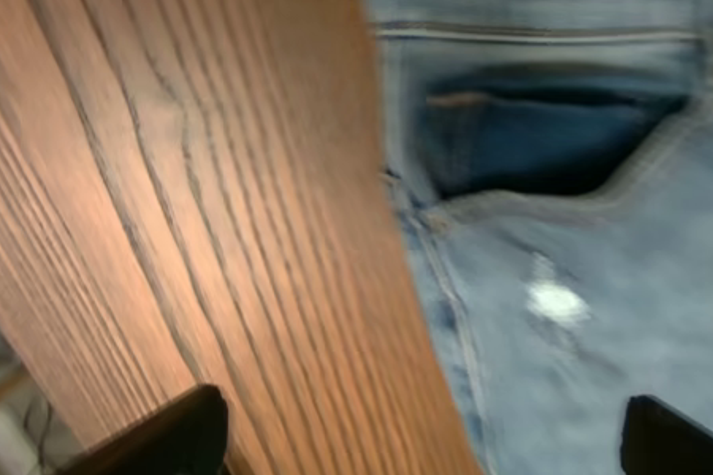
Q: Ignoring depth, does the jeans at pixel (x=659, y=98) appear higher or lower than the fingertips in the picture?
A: Higher
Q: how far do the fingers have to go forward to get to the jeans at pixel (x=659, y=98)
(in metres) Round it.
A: Approximately 0.10 m
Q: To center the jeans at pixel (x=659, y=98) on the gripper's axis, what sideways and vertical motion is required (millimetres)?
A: 77 mm to the right and 37 mm up
